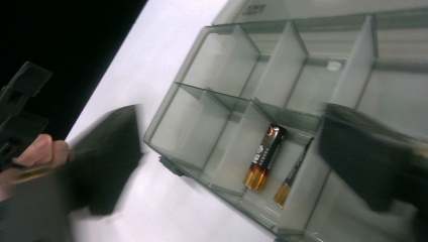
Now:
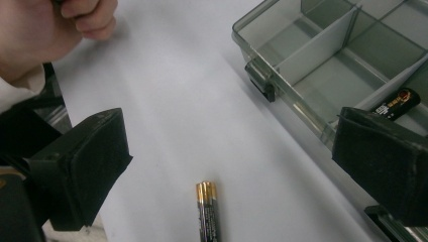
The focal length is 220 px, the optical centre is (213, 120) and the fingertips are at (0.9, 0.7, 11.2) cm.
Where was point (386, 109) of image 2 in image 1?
[261, 147]
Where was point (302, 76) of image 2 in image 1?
[212, 145]
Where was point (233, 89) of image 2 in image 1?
[173, 180]
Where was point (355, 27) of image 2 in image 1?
[224, 99]
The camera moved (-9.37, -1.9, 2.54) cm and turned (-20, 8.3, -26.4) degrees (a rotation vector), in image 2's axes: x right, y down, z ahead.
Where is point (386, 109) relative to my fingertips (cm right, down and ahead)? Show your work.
Same point in image 1: (261, 147)
Lens distortion: small
Corrected for the turn = (261, 147) rotated by (20, -8.3, 26.4) degrees = (230, 83)
Parallax in x = 230 - 386 = -156 px
Pixels from centre = 230 - 213 = 17 px
Depth = (focal length · move right - pixels from centre · move ahead) / parallax = (220 · (-9.37) - 17 · 2.54) / (-156) = (-2061.4 - 43.18) / (-156) = -2104.58 / (-156) = 13.5 cm
Right of the camera = (x - centre x) · depth / focal length = (386 - 213) · 13.5 / 220 = 10.6 cm
Down from the camera = (y - centre y) · depth / focal length = (109 - 120) · 13.5 / 220 = -0.7 cm
Offset = (right, down, depth) - fingertips = (10.6, -0.7, 13.5) - (0.9, 0.7, 11.2) = (9.7, -1.4, 2.3) cm
Is that point where the fingertips would close? no
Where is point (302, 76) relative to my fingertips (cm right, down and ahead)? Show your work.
Same point in image 1: (212, 145)
Lens distortion: small
Corrected for the turn = (212, 145) rotated by (20, -8.3, 26.4) degrees = (187, 59)
Parallax in x = 187 - 302 = -115 px
Pixels from centre = 187 - 213 = -26 px
Depth = (focal length · move right - pixels from centre · move ahead) / parallax = (220 · (-9.37) - (-26) · 2.54) / (-115) = (-2061.4 - (-66.04)) / (-115) = -1995.36 / (-115) = 17.4 cm
Right of the camera = (x - centre x) · depth / focal length = (302 - 213) · 17.4 / 220 = 7.0 cm
Down from the camera = (y - centre y) · depth / focal length = (76 - 120) · 17.4 / 220 = -3.5 cm
Offset = (right, down, depth) - fingertips = (7.0, -3.5, 17.4) - (0.9, 0.7, 11.2) = (6.1, -4.2, 6.2) cm
Is that point where the fingertips would close? no
